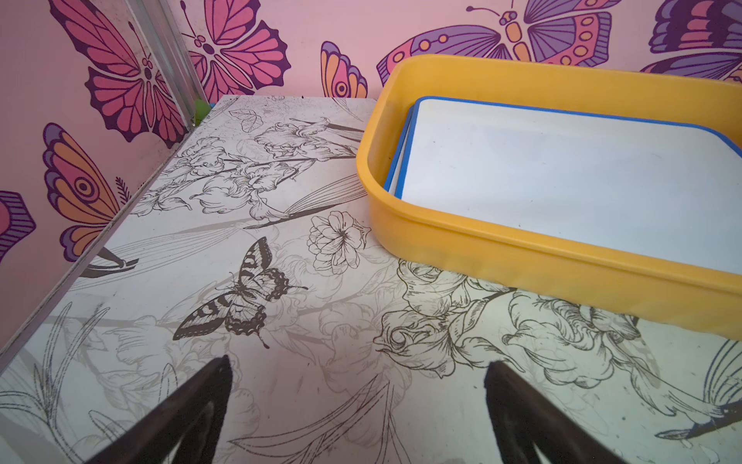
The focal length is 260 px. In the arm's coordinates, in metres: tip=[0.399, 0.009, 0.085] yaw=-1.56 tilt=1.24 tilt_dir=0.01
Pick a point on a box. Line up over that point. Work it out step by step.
Box: pixel (562, 277)
Spot straight below the gripper: (360, 417)
Offset right in the picture ≈ 0.125 m
Offset up in the picture ≈ 0.060 m
Picture right, in the arm's axes = (cos(yaw), sin(yaw)) = (cos(-1.56), sin(-1.56)) = (0.011, -1.000)
Picture up, in the arm's axes = (-sin(yaw), cos(yaw)) = (1.000, 0.011)
Move = offset right × picture right + offset up × picture up = 0.125 × (0.011, -1.000) + 0.060 × (1.000, 0.011) = (0.061, -0.124) m
Target = tip + move = (0.399, 0.009) + (0.061, -0.124) = (0.460, -0.115) m
Distance to move = √(0.061² + (-0.124)²) = 0.138 m
Lined up before the move (within 0.02 m)? 0.138 ≥ 0.02, so no
